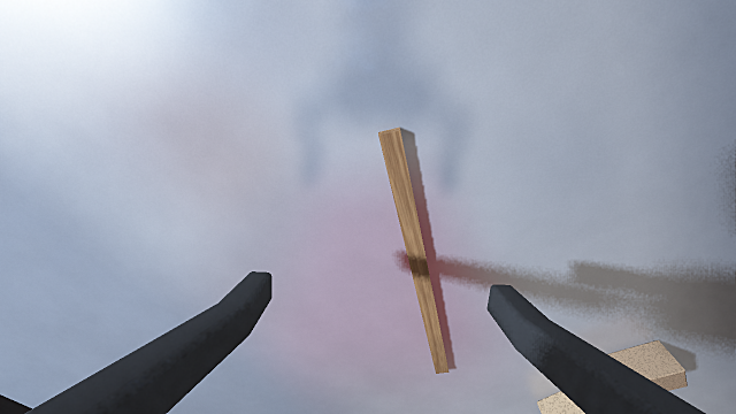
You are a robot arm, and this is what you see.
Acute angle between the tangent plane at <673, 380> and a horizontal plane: 1 deg
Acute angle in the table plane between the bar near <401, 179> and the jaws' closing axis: 72 deg
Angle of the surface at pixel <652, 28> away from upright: 90 deg
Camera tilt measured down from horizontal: 59 deg
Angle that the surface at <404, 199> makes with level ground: 0 deg
